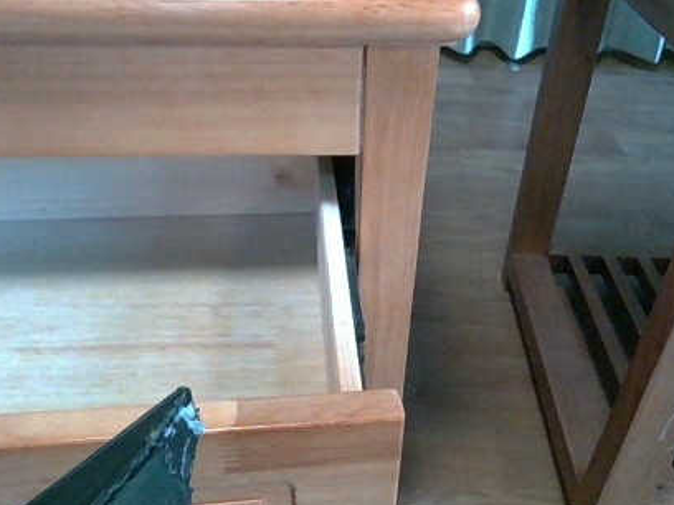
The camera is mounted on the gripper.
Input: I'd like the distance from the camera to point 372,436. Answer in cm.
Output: roughly 22.6 cm
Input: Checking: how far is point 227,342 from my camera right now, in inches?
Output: roughly 15.7 in
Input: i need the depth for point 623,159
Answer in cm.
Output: roughly 126.3 cm
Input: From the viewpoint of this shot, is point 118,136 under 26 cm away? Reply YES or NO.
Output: NO
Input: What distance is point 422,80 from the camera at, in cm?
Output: roughly 33.2 cm
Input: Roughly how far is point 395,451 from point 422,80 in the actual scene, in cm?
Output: roughly 18.9 cm
